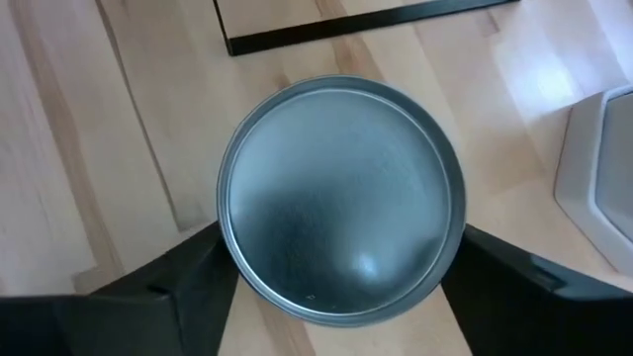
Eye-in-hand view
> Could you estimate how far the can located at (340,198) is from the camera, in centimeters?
That's 8.9 centimeters.
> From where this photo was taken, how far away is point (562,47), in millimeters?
215 millimeters.
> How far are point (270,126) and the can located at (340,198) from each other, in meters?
Around 0.028 meters.
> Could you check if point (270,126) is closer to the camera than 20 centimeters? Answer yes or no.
Yes
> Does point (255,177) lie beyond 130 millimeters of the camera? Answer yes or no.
No
